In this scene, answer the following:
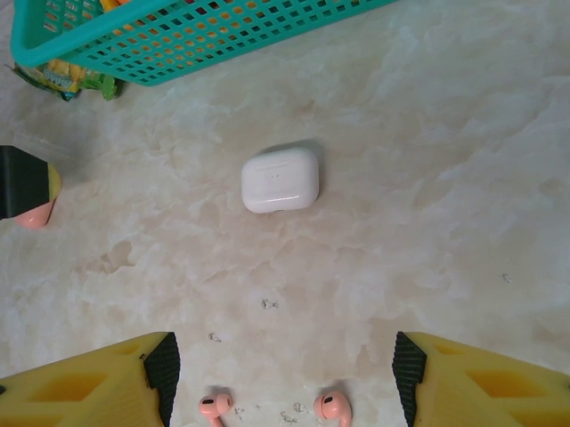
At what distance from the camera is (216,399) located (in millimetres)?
245

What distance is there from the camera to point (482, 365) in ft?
0.231

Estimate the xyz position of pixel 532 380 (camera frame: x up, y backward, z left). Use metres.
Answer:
(-0.030, -0.065, -0.046)

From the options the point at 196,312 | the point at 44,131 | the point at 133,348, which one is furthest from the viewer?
the point at 44,131

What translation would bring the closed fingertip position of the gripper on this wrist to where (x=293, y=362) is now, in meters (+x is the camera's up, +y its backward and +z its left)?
(-0.064, -0.144, -0.005)

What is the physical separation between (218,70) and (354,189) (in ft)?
0.577

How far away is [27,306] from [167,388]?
1.217 feet

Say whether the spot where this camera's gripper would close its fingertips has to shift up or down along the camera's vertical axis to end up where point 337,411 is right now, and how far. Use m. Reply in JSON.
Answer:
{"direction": "down", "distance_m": 0.081}

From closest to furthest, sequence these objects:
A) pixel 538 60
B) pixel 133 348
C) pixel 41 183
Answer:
pixel 133 348 < pixel 538 60 < pixel 41 183

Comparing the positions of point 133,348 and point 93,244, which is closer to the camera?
point 133,348

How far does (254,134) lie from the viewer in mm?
290

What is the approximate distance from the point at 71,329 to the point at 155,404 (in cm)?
31.2

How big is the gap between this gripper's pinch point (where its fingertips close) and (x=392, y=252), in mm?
150

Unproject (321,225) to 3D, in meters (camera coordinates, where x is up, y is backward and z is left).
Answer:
(-0.006, -0.250, -0.026)

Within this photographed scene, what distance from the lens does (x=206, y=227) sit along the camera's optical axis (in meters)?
0.290

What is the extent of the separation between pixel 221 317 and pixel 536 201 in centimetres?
22.2

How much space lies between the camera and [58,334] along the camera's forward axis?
0.337m

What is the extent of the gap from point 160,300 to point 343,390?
16.4 cm

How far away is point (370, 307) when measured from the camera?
8.84 inches

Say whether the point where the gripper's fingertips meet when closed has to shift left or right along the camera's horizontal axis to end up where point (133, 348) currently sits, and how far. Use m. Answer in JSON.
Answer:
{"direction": "left", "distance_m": 0.035}

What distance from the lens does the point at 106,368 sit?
0.070 m

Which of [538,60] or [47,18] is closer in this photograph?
[538,60]

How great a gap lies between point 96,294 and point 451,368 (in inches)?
13.18

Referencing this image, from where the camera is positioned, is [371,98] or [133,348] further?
[371,98]

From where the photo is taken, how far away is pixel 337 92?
0.266m

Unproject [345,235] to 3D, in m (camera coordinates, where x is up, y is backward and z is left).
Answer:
(-0.012, -0.241, -0.041)

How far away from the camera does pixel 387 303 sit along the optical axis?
0.221 m
